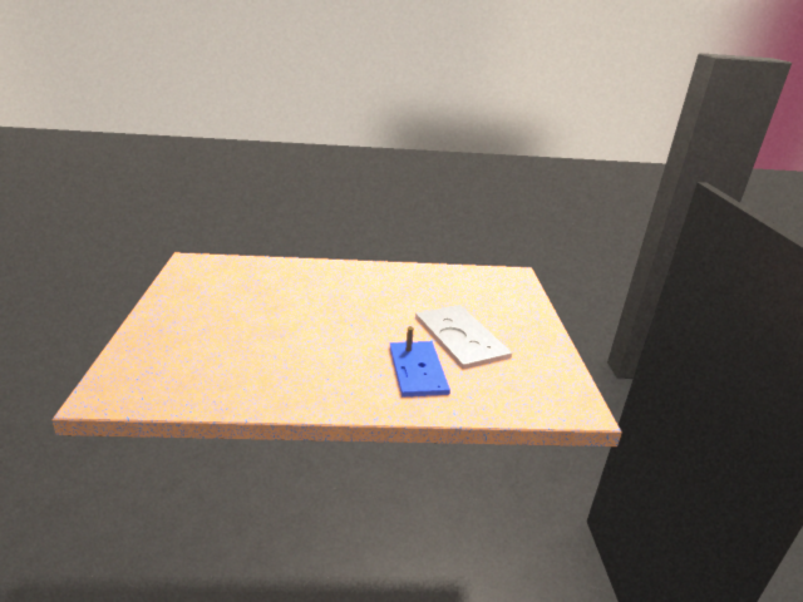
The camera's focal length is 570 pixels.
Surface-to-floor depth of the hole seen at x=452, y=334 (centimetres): 0.5
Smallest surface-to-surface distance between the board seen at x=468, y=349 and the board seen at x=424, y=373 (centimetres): 1.5
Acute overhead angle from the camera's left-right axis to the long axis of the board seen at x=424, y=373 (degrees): 81
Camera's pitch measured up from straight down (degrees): 61
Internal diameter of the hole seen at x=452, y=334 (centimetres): 4.7
